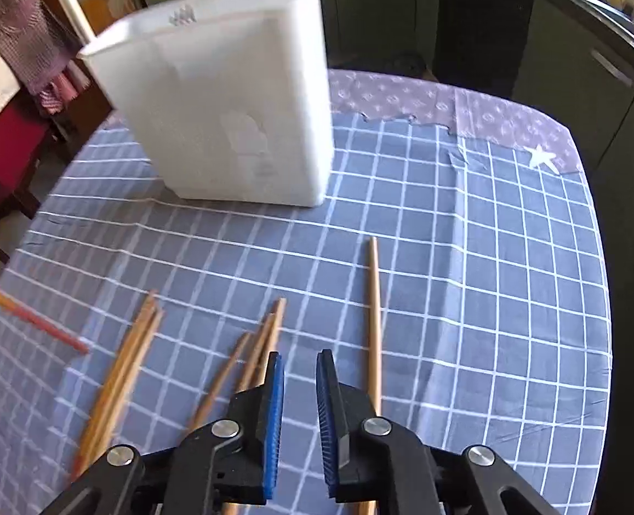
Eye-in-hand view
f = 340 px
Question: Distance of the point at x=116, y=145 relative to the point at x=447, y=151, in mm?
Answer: Approx. 362 mm.

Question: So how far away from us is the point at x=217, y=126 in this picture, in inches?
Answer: Approx. 7.5 in.

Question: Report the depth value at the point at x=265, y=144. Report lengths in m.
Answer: Approx. 0.198 m.

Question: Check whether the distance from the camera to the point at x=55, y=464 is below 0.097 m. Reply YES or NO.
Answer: NO.

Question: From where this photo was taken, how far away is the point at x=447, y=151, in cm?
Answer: Approx. 27.2 cm.

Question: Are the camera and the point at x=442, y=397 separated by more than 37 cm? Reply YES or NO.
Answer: NO.

